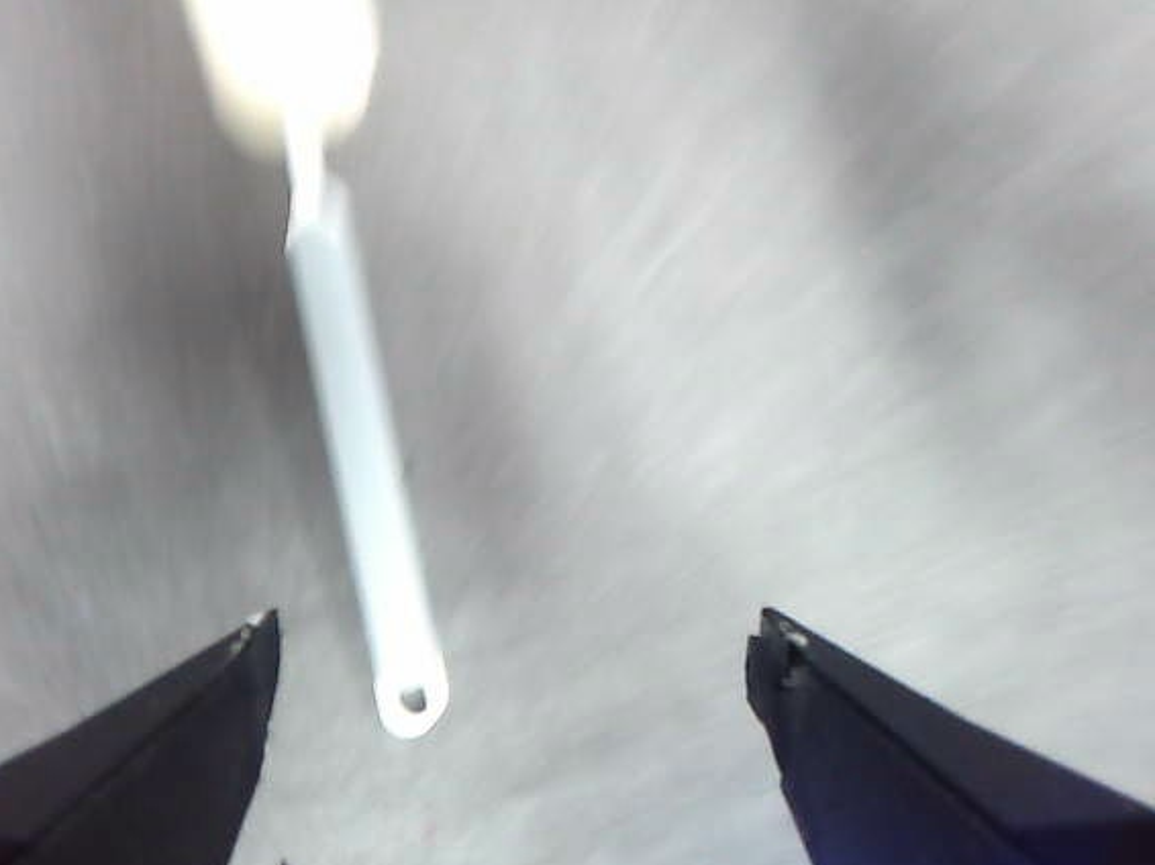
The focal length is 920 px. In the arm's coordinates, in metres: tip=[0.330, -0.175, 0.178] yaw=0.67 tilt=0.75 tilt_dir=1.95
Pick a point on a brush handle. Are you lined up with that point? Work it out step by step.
Brush handle: at (362, 458)
Going straight down, the gripper lands at: (378, 728)
Offset right in the image: about -0.012 m
Offset up in the image: about 0.078 m
Image right, in the arm's axes = (cos(yaw), sin(yaw)) = (cos(0.67), sin(0.67)) = (0.784, 0.621)
Image up, in the arm's axes = (-sin(yaw), cos(yaw)) = (-0.621, 0.784)
Move = offset right * image right + offset up * image up = -0.012 * (0.784, 0.621) + 0.078 * (-0.621, 0.784) = (-0.058, 0.054) m
New position = tip + move = (0.330, -0.175) + (-0.058, 0.054) = (0.272, -0.121) m
Length of the move = sqrt((-0.058)^2 + 0.054^2) = 0.079 m
Lined up (within 0.02 m)? 0.079 >= 0.02, so no
